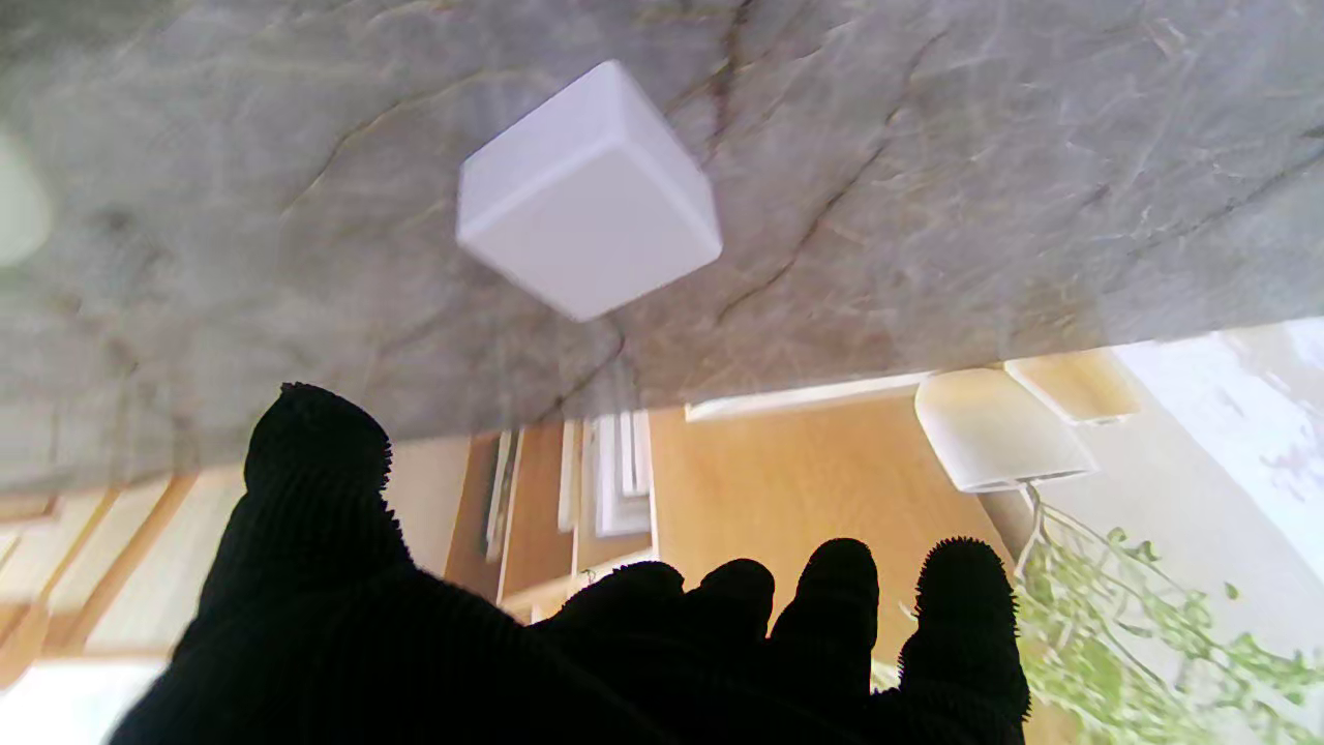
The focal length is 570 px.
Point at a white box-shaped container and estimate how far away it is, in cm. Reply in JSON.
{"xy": [585, 192], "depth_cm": 15.0}
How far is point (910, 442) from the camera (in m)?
0.306
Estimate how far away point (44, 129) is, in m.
0.147
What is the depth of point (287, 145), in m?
0.160
